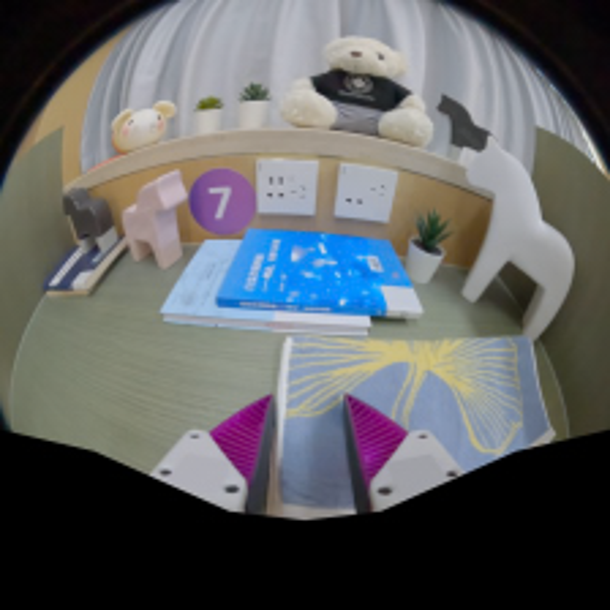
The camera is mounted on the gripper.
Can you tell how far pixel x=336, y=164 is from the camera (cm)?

30.0 cm

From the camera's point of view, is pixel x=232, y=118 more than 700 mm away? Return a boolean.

false

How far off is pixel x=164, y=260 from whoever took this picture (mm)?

329 mm

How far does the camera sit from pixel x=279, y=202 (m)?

0.339 m

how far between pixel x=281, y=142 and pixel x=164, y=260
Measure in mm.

253 mm

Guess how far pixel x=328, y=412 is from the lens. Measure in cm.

18.6 cm

